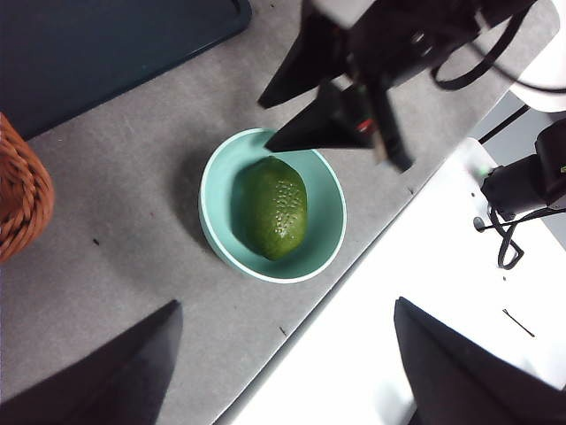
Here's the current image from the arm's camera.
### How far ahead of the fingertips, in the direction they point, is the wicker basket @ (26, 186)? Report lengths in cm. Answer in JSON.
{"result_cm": 10.5}

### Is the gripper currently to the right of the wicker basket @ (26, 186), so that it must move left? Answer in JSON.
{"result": true}

